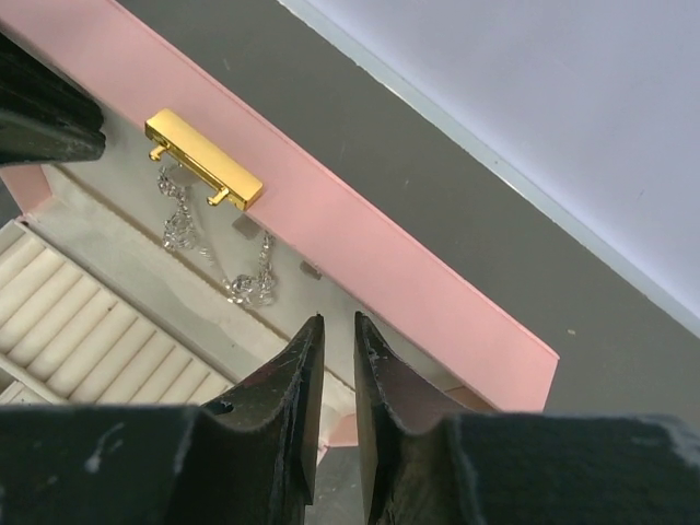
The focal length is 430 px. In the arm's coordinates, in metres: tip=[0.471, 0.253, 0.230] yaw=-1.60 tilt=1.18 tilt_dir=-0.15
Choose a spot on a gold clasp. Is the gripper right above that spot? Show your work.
Gold clasp: at (234, 185)
Going straight down, the gripper lands at: (339, 324)
Error right in the picture ≈ -0.039 m
Error up in the picture ≈ 0.027 m
Picture right, in the arm's axes = (cos(yaw), sin(yaw)) = (cos(-1.60), sin(-1.60)) = (-0.029, -1.000)
Picture up, in the arm's axes = (-sin(yaw), cos(yaw)) = (1.000, -0.029)
Move = error right × picture right + error up × picture up = -0.039 × (-0.029, -1.000) + 0.027 × (1.000, -0.029) = (0.028, 0.038) m
Goal = tip + move = (0.471, 0.253) + (0.028, 0.038) = (0.499, 0.291) m
Distance to move = √(0.028² + 0.038²) = 0.047 m
Lined up (within 0.02 m)? 0.047 ≥ 0.02, so no
